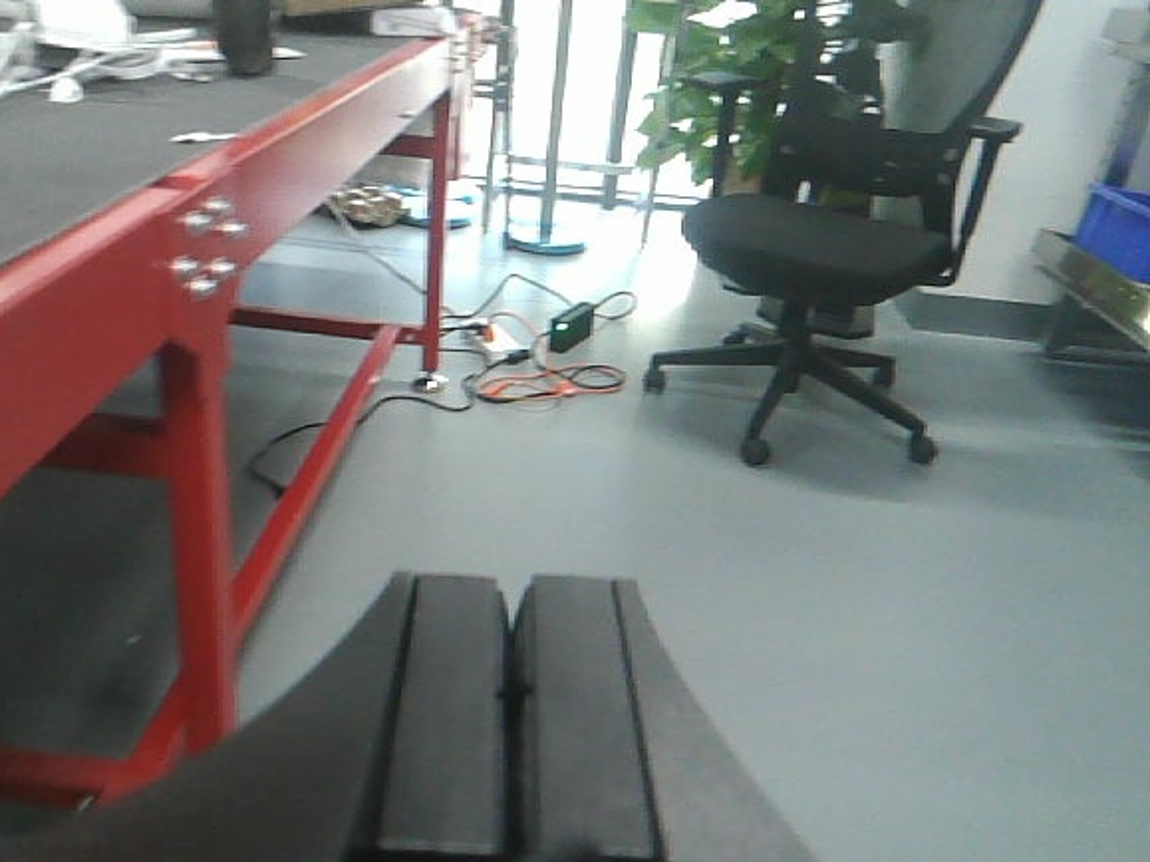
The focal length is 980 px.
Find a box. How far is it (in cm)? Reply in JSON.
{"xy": [1113, 233], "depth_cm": 225.6}
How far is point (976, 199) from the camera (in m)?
1.940
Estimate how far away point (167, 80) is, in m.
1.092
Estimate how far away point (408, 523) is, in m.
1.717
